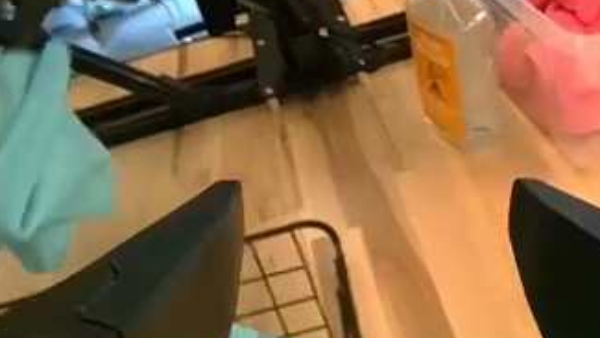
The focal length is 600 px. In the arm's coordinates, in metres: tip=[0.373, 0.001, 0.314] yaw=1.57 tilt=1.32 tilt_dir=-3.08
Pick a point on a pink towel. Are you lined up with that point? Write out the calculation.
Pink towel: at (586, 93)
Going straight down, the gripper lands: below the image
Offset right in the image ~ 0.151 m
Offset up in the image ~ 0.333 m
Image right, in the arm's axes = (cos(yaw), sin(yaw)) = (cos(1.57), sin(1.57)) = (0.001, 1.000)
Image up, in the arm's axes = (-sin(yaw), cos(yaw)) = (-1.000, 0.001)
Move = offset right * image right + offset up * image up = 0.151 * (0.001, 1.000) + 0.333 * (-1.000, 0.001) = (-0.333, 0.151) m
New position = tip + move = (0.373, 0.001) + (-0.333, 0.151) = (0.040, 0.152) m
Length of the move = sqrt((-0.333)**2 + 0.151**2) = 0.366 m
Lined up (within 0.02 m)? 0.366 >= 0.02, so no
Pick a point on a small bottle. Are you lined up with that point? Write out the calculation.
Small bottle: at (451, 21)
Going straight down, the gripper lands: below the image
Offset right in the image ~ 0.052 m
Offset up in the image ~ 0.364 m
Image right, in the arm's axes = (cos(yaw), sin(yaw)) = (cos(1.57), sin(1.57)) = (0.001, 1.000)
Image up, in the arm's axes = (-sin(yaw), cos(yaw)) = (-1.000, 0.001)
Move = offset right * image right + offset up * image up = 0.052 * (0.001, 1.000) + 0.364 * (-1.000, 0.001) = (-0.364, 0.052) m
New position = tip + move = (0.373, 0.001) + (-0.364, 0.052) = (0.009, 0.053) m
Length of the move = sqrt((-0.364)**2 + 0.052**2) = 0.368 m
Lined up (within 0.02 m)? 0.368 >= 0.02, so no
